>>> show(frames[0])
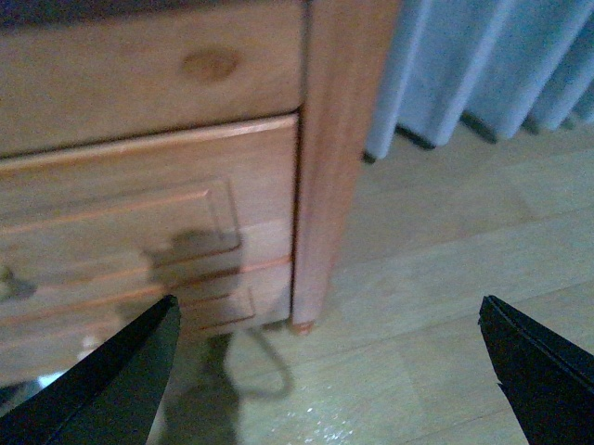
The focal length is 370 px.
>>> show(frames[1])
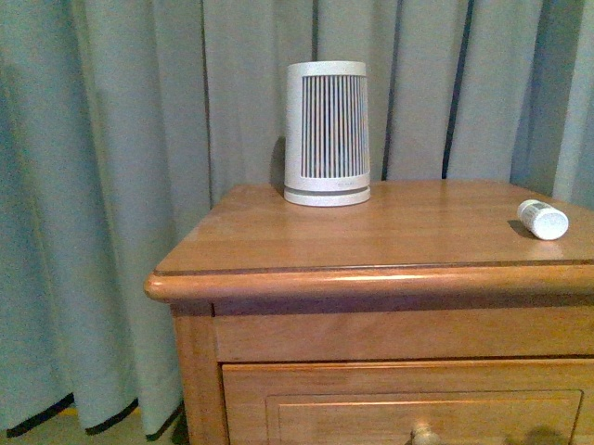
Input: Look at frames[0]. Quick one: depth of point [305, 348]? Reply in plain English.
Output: 52.5 cm, roughly.
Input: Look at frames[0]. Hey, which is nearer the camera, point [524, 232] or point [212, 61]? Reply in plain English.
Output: Point [212, 61] is closest.
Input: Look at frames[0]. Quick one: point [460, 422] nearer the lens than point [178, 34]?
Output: no
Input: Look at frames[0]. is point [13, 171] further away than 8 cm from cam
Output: yes
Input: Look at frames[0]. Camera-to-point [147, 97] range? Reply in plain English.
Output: About 15.4 cm from the camera.
